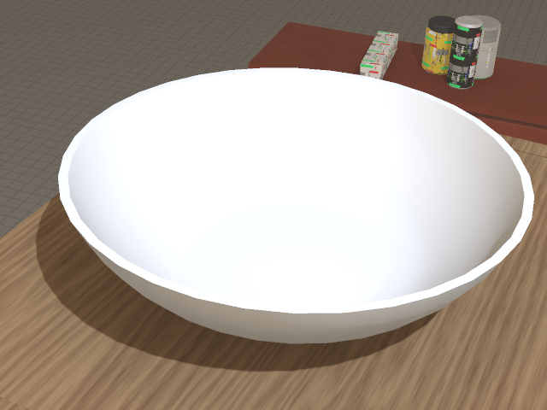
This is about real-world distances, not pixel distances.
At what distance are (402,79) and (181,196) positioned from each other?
1.599 metres

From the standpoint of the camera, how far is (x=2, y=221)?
7.943 ft

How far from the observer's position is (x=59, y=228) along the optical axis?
0.345 metres

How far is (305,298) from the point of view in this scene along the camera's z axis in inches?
12.19

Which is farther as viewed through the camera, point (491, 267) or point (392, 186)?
point (392, 186)

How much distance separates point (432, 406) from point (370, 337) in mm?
33

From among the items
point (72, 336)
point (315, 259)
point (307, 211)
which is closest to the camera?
point (72, 336)

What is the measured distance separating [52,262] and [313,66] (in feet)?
5.411

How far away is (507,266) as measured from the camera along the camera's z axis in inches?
13.19

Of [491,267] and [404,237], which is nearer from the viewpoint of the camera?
[491,267]

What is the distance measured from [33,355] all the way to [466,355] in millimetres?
131

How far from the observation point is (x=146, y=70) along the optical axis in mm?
3205

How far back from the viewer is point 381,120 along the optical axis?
0.363 metres

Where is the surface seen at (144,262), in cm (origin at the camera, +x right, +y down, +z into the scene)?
(-4.2, 1.9, 31.0)

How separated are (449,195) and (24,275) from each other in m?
0.149

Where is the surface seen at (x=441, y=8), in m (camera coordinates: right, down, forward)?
(0.661, -0.772, 3.778)

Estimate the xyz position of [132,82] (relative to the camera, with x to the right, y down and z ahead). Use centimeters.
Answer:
(-46.0, -39.9, 312.4)

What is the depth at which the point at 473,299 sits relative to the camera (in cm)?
31.9

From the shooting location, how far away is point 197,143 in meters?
0.360

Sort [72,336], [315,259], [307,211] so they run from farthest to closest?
[307,211] → [315,259] → [72,336]

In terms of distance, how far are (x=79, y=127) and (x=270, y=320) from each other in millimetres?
2677

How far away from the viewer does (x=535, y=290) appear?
324 millimetres

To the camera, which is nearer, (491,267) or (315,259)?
(491,267)
